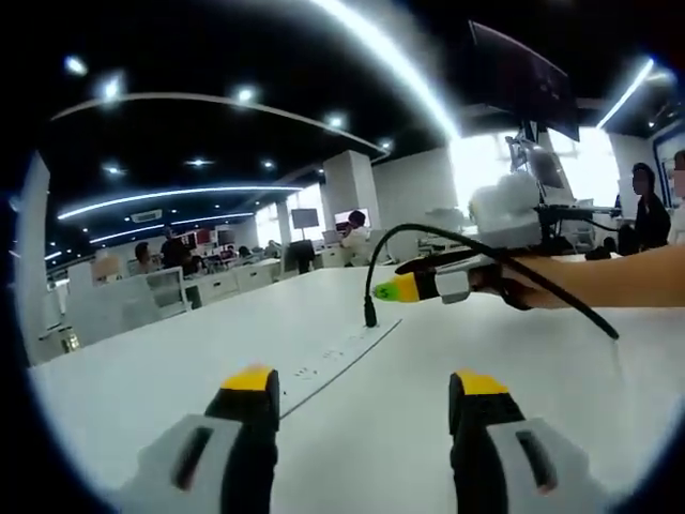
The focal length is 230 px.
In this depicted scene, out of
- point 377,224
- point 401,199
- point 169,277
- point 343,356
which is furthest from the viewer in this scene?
point 401,199

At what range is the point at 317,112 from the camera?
2801 mm

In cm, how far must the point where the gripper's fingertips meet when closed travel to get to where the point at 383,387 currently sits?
8.9

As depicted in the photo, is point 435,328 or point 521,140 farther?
point 521,140

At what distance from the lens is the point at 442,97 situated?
2479 millimetres

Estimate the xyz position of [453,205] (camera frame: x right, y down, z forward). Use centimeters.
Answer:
(203.5, -127.4, 445.2)

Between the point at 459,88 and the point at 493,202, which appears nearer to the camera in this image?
the point at 493,202

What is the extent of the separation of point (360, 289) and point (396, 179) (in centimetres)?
513.6

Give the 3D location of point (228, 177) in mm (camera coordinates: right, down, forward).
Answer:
(-2921, -1957, 4203)

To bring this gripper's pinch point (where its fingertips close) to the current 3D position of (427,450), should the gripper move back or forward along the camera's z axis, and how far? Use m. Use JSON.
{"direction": "back", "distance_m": 0.021}

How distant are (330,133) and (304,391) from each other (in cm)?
427.8

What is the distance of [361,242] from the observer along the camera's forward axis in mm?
3116

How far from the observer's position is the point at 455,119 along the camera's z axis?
3066mm

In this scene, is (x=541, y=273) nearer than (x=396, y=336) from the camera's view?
Yes

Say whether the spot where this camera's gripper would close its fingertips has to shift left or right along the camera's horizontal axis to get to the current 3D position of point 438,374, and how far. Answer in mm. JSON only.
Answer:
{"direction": "right", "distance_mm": 77}

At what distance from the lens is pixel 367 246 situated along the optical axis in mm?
3079

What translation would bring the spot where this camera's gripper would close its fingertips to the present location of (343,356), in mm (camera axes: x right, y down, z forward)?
(-16, 57, 125)

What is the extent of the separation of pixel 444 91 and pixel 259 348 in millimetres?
3517

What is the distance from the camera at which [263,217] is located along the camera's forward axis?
5.798 metres

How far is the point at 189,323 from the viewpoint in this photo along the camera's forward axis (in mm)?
438

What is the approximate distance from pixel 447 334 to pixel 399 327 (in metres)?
0.074

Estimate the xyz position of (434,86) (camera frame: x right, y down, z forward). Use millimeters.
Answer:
(1010, -2386, 2206)

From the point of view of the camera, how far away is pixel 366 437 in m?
0.126

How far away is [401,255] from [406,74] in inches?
161.38

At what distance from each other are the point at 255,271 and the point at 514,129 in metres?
5.032

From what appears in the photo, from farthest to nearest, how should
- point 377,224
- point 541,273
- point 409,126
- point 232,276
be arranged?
1. point 377,224
2. point 409,126
3. point 232,276
4. point 541,273

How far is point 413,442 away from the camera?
0.370 ft
